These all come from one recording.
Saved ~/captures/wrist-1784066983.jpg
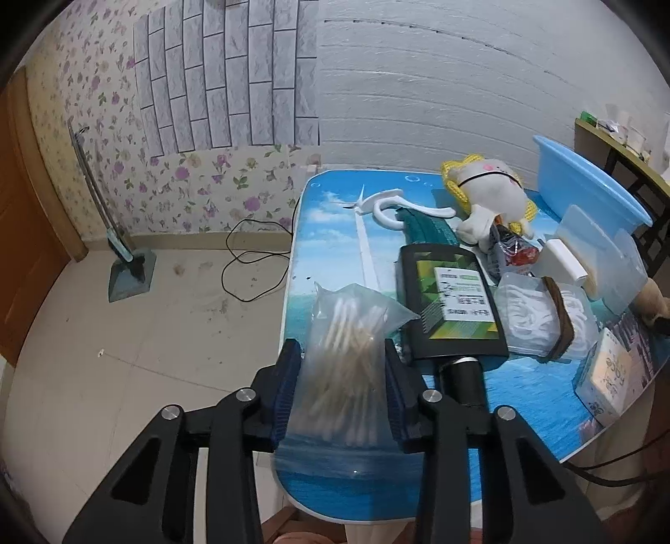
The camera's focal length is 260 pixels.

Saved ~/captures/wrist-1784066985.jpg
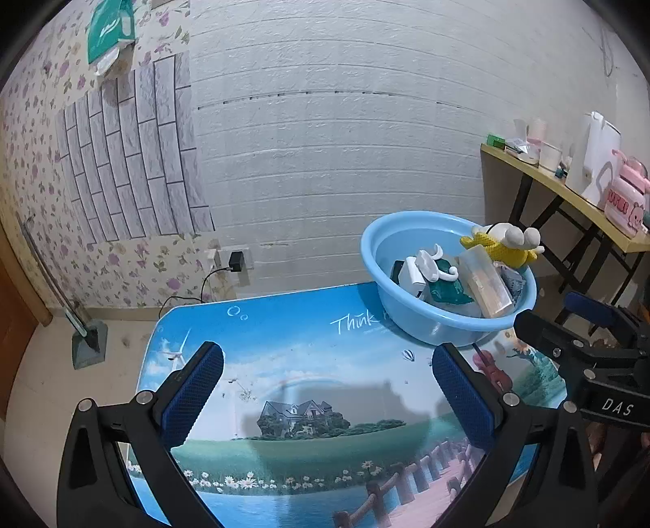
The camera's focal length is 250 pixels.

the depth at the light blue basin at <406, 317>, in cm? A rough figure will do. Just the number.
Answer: 28
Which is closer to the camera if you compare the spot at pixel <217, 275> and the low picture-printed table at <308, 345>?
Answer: low picture-printed table at <308, 345>
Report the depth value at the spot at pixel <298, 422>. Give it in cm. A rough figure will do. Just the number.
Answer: 22
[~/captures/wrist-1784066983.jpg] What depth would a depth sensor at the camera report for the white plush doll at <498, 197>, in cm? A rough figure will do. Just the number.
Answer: 20
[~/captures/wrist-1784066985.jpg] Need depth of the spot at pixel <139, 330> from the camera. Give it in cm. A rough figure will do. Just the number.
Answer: 93
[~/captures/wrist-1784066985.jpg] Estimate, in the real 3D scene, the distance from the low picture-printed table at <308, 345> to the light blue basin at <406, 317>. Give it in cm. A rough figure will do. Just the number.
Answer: 13
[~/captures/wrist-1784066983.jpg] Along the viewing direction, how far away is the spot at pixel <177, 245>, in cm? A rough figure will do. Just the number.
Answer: 103
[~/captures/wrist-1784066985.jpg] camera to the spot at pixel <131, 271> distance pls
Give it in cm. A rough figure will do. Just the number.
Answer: 81
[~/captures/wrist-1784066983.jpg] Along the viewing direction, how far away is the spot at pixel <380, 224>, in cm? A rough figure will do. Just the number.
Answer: 23
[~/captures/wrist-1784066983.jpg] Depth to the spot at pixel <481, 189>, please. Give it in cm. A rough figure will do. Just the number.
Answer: 20
